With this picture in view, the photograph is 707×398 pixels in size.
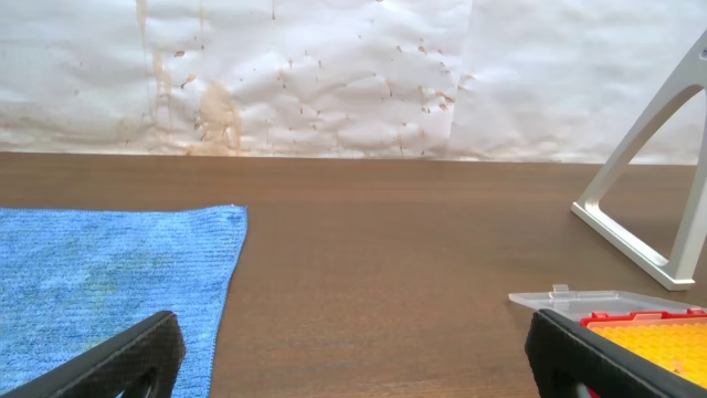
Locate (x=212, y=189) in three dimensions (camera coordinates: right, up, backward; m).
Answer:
(-0.184, 0.015, -0.495)

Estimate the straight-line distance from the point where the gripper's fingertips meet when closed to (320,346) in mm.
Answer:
207

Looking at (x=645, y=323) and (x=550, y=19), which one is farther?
(x=550, y=19)

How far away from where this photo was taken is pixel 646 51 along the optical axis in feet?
1.958

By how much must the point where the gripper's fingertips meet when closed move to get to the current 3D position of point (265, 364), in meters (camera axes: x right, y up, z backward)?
(-0.060, -0.088, -0.172)

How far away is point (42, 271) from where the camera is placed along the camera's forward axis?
1.077 feet

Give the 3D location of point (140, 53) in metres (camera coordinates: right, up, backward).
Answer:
(-0.295, 0.212, -0.512)

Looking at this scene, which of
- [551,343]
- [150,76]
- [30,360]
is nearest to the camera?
[551,343]

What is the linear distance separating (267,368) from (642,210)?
1.885 ft

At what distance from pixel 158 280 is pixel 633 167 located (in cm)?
80.7

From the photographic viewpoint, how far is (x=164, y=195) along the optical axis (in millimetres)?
474

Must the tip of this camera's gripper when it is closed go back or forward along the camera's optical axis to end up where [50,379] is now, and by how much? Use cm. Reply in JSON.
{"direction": "back", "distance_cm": 3.1}

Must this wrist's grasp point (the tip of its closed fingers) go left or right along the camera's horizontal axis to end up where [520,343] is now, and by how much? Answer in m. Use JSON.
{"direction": "right", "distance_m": 0.148}

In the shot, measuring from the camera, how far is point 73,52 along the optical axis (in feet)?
1.646

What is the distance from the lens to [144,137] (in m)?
0.568

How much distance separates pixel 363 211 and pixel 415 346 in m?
0.211

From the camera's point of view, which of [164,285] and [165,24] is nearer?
[164,285]

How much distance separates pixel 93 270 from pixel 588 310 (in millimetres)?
471

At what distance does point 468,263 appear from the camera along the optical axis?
0.393 metres

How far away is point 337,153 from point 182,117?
253mm

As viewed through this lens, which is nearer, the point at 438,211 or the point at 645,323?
the point at 645,323

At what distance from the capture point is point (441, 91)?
58.6cm

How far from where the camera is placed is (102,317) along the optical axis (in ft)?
0.946

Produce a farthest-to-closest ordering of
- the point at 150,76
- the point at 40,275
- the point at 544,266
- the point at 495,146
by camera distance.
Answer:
the point at 495,146, the point at 150,76, the point at 544,266, the point at 40,275

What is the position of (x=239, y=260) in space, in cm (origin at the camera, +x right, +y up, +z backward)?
(-11.0, -6.2, -36.9)

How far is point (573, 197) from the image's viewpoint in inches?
21.68

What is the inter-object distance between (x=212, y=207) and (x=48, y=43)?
1.131 ft
